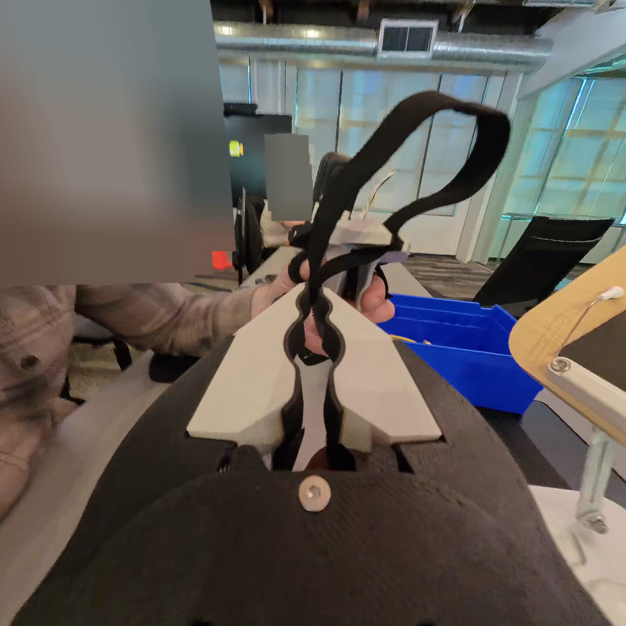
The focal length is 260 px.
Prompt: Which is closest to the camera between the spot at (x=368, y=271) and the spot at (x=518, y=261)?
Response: The spot at (x=368, y=271)

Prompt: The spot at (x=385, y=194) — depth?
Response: 16 ft

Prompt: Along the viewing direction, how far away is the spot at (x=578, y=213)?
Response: 15 ft

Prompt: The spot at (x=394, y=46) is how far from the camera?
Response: 11 ft

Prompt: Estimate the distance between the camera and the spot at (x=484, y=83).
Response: 13 ft

